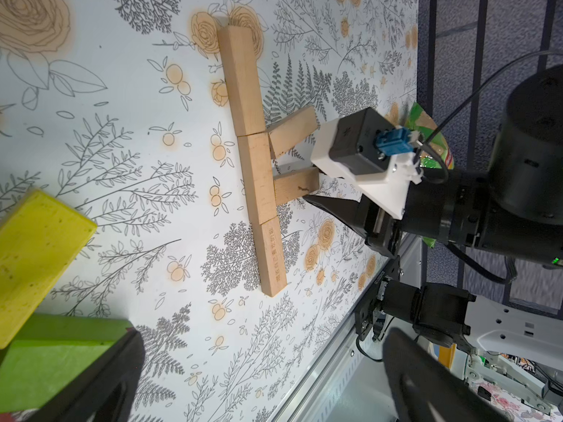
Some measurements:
the yellow block at pixel (3, 267) L/R of the gripper: left
Image up/down needed from the gripper's centerline for the green block at pixel (57, 360): down
end effector lateral offset to the green block at pixel (57, 360) (cm): left: 9.6
the green block at pixel (57, 360) z-depth (cm): 11.7
the yellow block at pixel (3, 267) ahead of fingertips along the gripper's pointing direction (cm): 1.6
